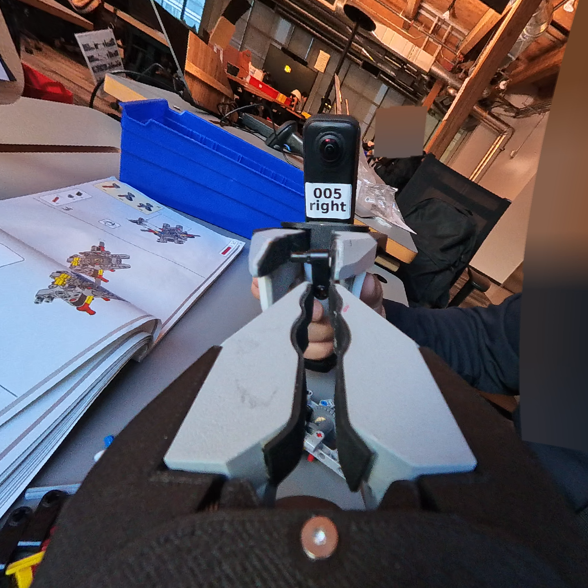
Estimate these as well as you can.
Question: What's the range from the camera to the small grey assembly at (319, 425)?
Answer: 0.227 meters.

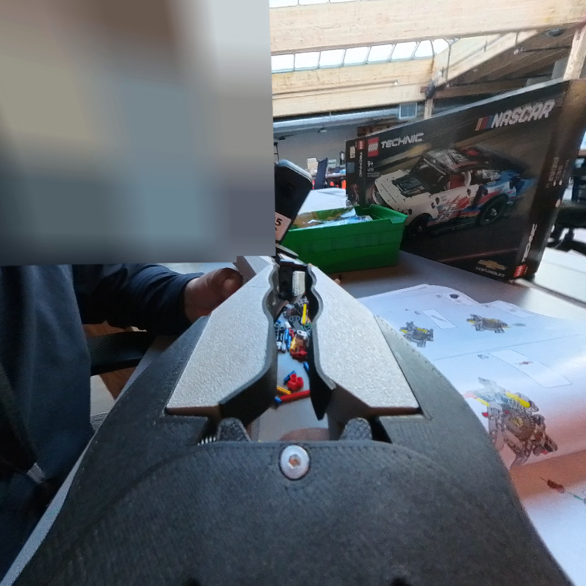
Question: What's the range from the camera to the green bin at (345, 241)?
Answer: 0.479 meters.

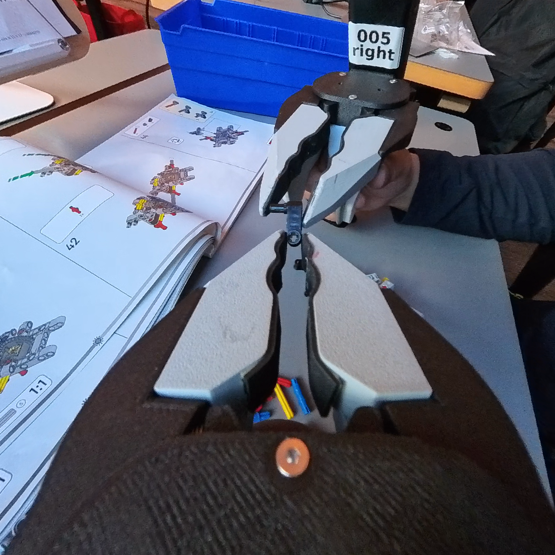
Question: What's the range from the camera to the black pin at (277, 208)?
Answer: 0.150 meters.

